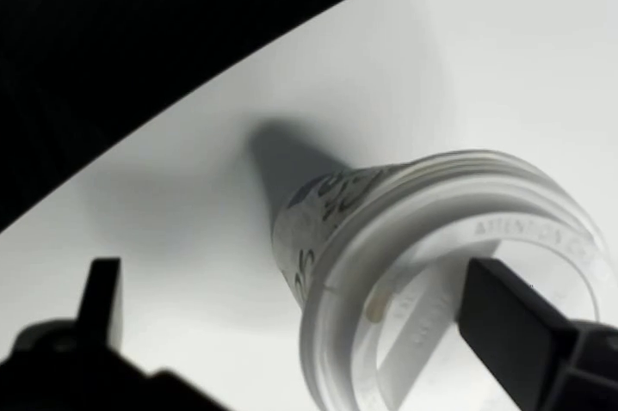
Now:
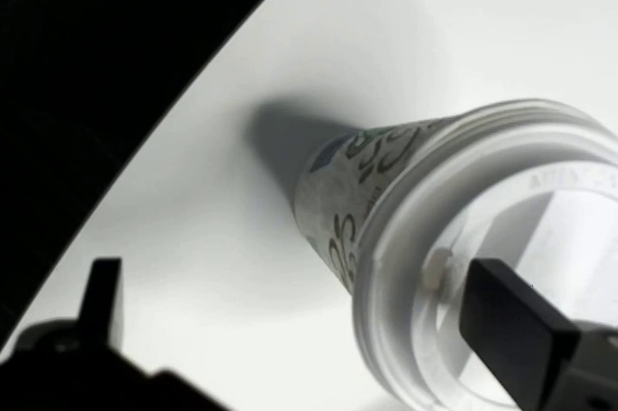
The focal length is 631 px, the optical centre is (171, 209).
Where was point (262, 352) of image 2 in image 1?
[199, 360]
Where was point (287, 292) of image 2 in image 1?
[240, 308]
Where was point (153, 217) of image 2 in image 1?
[135, 195]
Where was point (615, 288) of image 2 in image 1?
hidden
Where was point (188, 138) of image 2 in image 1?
[192, 130]
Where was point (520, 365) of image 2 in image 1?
on the gripper
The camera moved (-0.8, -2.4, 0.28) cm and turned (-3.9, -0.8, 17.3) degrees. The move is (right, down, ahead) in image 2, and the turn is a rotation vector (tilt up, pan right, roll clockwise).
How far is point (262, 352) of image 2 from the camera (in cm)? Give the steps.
In image 1: (199, 360)
Lens distortion: small
Without the rotation = (199, 360) rotated by (3.9, 0.8, -17.3) degrees = (244, 300)
Disparity in y = 300 − 352 = -52 px
Pixels from centre = 300 − 209 = 91 px
Depth = (focal length × move down − pixels from centre × move ahead) ÷ disparity = (631 × (-2.4) − 91 × 0.28) ÷ (-52) = (-1514.4 − 25.48) ÷ (-52) = -1539.88 ÷ (-52) = 29.6 cm
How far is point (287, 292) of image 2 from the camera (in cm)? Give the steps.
In image 1: (240, 308)
Lens distortion: small
Without the rotation = (240, 308) rotated by (3.9, 0.8, -17.3) degrees = (268, 239)
Disparity in y = 239 − 292 = -53 px
Pixels from centre = 239 − 209 = 30 px
Depth = (focal length × move down − pixels from centre × move ahead) ÷ disparity = (631 × (-2.4) − 30 × 0.28) ÷ (-53) = (-1514.4 − 8.4) ÷ (-53) = -1522.8 ÷ (-53) = 28.7 cm
